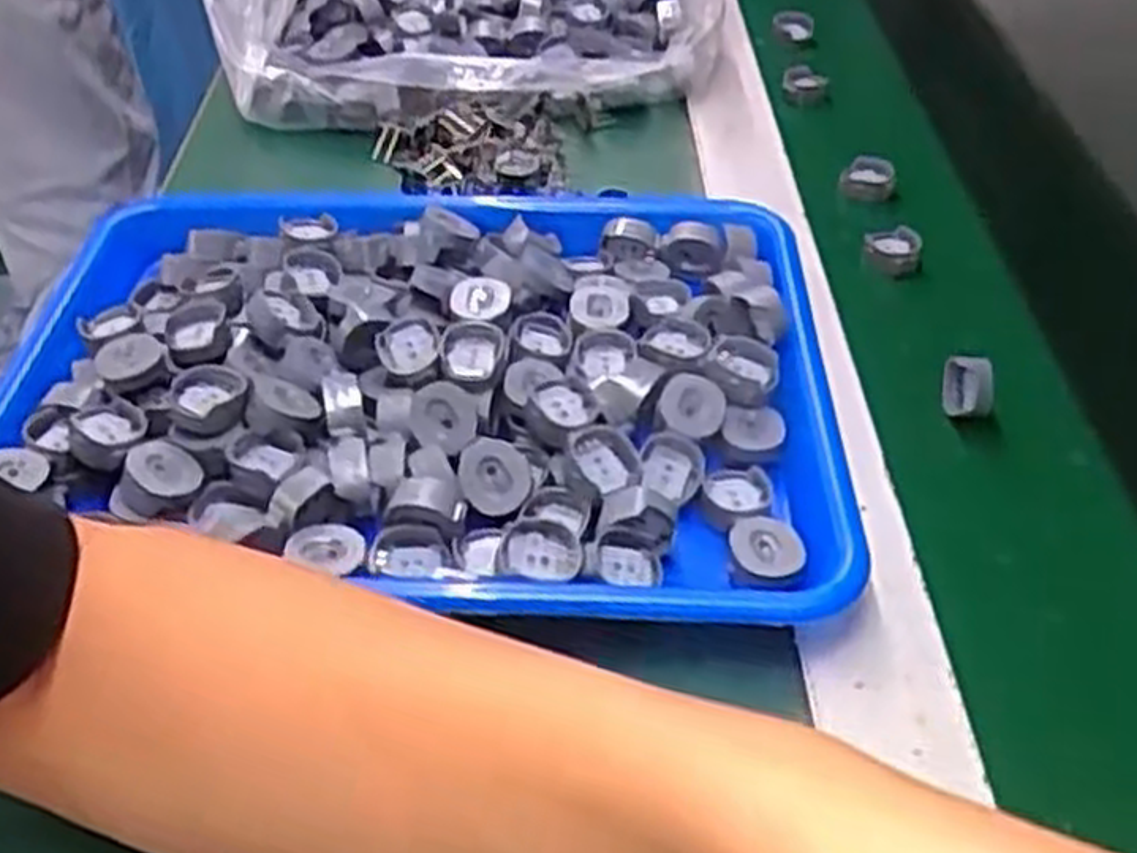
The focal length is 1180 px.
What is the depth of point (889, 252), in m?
0.59
